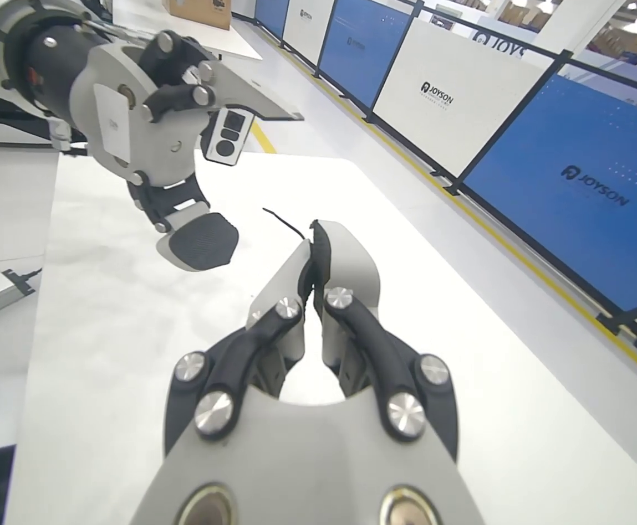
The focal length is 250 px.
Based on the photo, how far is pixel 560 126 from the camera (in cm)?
143.9

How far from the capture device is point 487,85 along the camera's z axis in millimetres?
1710

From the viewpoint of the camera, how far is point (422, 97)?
2133 millimetres

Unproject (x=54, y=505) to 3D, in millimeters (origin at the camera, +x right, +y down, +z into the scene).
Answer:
(-178, 163, 192)

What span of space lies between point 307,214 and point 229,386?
380mm

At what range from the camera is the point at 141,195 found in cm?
16.5

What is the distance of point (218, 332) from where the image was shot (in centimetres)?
28.3

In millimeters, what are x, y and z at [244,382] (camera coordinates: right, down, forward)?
(-19, 30, 68)

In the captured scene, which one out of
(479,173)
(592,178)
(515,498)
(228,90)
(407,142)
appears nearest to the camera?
(228,90)

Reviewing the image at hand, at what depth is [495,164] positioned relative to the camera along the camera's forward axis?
71.05 inches

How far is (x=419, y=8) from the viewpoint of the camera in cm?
192.7

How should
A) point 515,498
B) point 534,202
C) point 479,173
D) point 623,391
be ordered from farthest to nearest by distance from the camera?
point 479,173
point 534,202
point 623,391
point 515,498

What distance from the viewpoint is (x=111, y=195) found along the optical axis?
341mm

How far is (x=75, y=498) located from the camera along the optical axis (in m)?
0.197

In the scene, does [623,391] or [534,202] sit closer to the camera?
[623,391]

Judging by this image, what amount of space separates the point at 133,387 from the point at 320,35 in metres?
3.960

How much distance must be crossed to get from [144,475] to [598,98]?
2.373m

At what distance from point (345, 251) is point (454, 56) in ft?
8.814

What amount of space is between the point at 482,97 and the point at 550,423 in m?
2.334

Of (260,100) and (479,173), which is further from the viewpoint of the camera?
(479,173)

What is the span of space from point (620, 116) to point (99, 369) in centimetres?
233.0

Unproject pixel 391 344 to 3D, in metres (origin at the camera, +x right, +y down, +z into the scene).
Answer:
(0.022, 0.023, 0.074)
